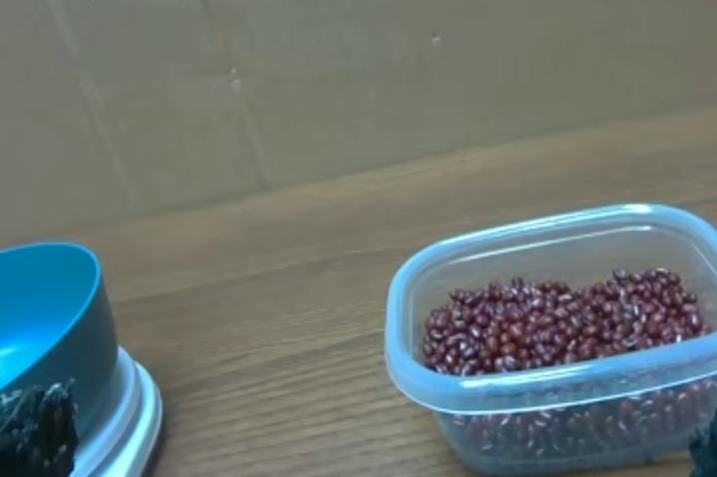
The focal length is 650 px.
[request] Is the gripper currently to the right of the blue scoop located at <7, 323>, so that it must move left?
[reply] Yes.
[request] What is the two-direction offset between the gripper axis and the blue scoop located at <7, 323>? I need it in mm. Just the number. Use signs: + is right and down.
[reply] (-238, 169)
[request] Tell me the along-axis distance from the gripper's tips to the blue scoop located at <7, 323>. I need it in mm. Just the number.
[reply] 249
